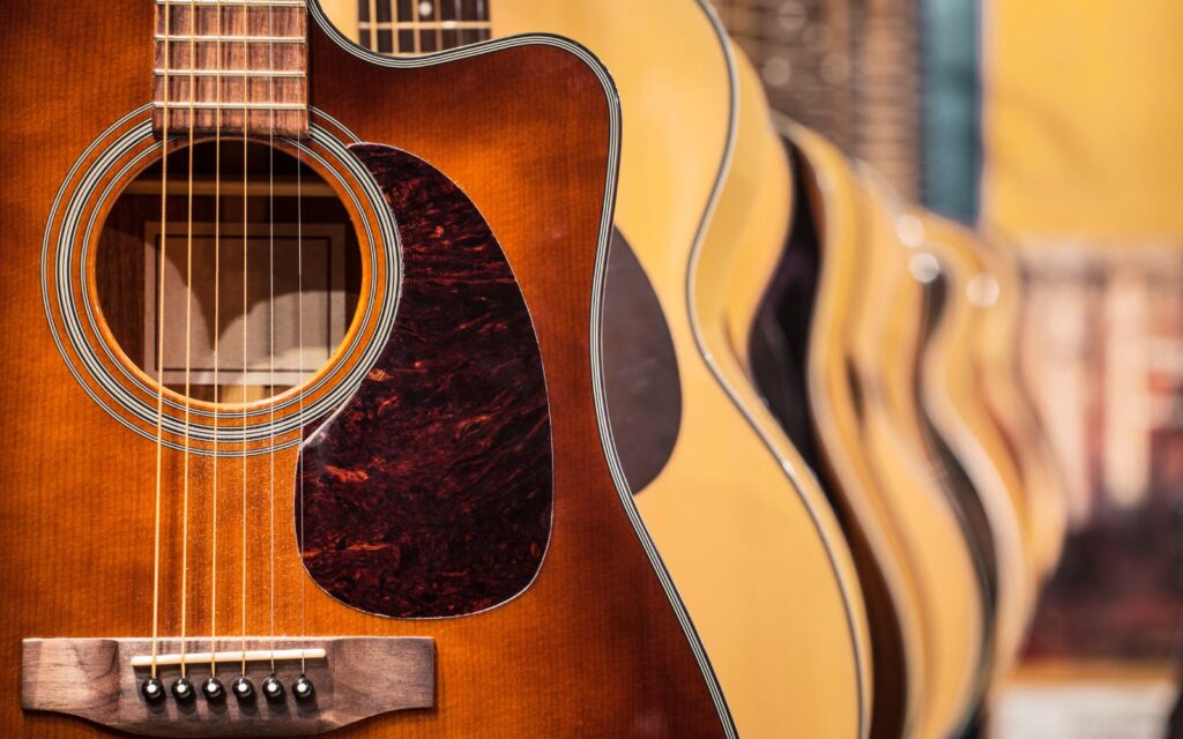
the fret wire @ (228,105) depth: 0.47 m.
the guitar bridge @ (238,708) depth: 0.46 m.
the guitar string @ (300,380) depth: 0.50 m.
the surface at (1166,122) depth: 0.52 m.
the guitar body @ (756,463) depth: 0.50 m.
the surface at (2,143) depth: 0.47 m.
